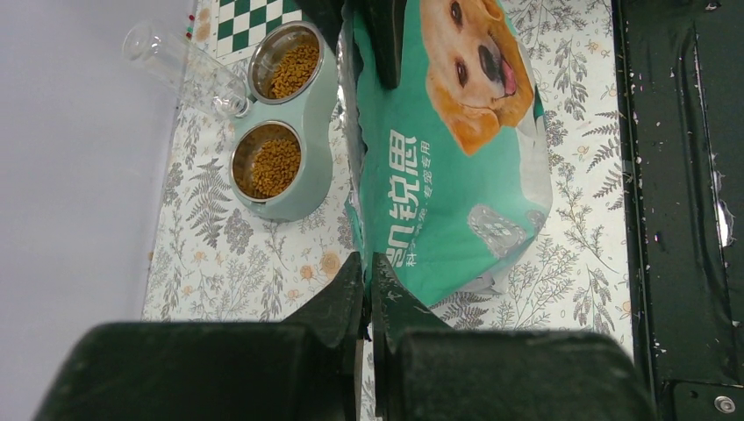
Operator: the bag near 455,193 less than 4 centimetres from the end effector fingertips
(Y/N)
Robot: N
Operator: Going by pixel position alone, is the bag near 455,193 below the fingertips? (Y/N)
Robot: N
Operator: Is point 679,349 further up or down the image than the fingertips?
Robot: down
